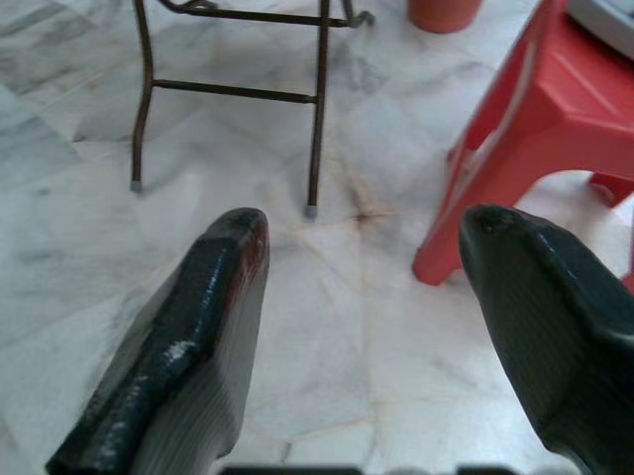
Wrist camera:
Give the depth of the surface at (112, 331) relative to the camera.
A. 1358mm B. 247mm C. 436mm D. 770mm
D
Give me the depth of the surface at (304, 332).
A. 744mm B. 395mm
A
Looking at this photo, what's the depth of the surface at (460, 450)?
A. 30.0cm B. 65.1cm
B
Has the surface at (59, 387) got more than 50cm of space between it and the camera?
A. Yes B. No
A
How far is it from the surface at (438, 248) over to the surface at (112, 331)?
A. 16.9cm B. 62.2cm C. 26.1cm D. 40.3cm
B
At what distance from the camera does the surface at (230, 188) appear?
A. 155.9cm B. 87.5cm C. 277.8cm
B
